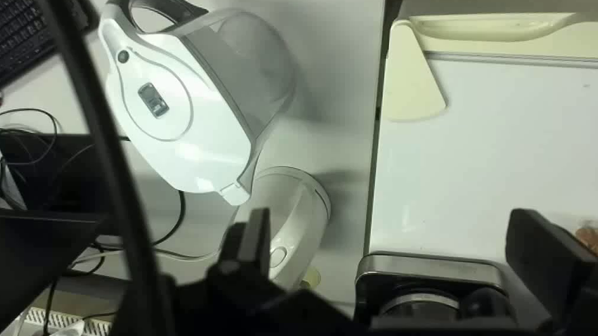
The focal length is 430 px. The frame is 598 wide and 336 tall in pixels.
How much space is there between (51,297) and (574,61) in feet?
3.530

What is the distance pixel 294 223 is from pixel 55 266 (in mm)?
353

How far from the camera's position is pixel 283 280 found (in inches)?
23.66

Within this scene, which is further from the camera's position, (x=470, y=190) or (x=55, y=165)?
(x=55, y=165)

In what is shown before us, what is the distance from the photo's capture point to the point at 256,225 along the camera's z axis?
142 mm

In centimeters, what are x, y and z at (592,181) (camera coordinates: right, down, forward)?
(34.8, 1.7, 50.5)

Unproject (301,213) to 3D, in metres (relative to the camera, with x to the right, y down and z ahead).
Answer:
(0.003, 0.068, 0.646)

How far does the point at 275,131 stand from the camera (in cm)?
73.0

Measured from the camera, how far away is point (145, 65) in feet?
1.478

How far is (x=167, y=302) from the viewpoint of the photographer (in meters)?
0.097

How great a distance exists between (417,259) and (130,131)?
41.4cm

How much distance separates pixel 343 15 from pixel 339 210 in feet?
1.109

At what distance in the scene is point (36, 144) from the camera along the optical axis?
90.9 cm

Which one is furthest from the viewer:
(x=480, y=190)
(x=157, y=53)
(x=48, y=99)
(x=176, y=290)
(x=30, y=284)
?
(x=48, y=99)

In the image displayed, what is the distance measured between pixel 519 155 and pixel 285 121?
0.356 m

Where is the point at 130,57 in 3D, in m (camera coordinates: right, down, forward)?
(-0.175, -0.115, 0.457)

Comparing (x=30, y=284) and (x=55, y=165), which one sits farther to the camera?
(x=55, y=165)

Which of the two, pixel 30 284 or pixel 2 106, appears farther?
pixel 2 106

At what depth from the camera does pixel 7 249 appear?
69.2 cm

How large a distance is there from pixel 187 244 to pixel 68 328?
1.004ft

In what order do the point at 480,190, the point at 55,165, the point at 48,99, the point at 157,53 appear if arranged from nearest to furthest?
the point at 157,53 → the point at 480,190 → the point at 48,99 → the point at 55,165

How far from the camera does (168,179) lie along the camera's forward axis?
20.68 inches

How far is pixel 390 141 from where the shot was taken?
0.547 metres
